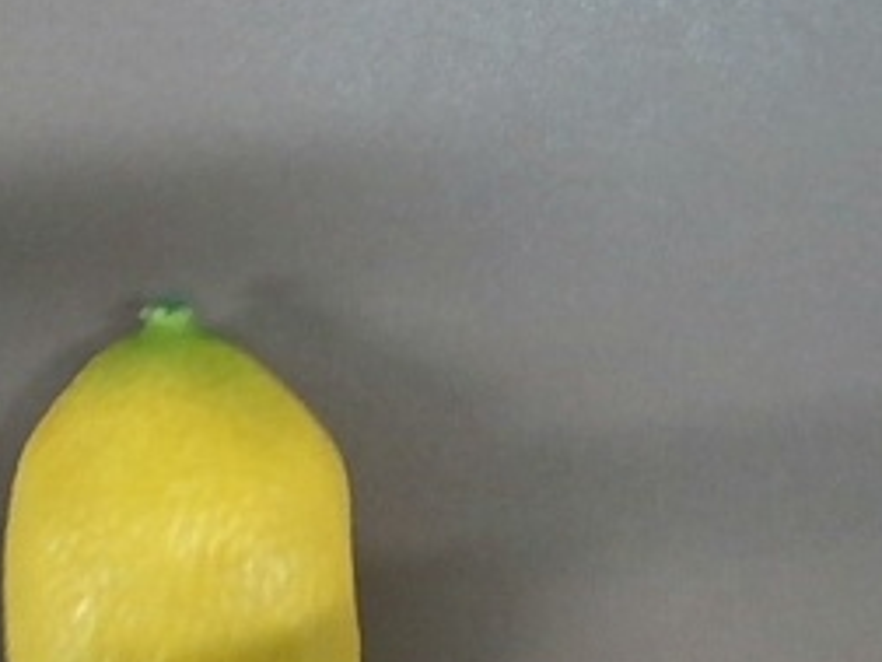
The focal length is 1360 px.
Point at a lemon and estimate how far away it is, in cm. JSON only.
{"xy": [180, 530], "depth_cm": 20.5}
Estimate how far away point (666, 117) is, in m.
0.247
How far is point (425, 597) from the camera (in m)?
0.260
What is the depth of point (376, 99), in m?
0.248
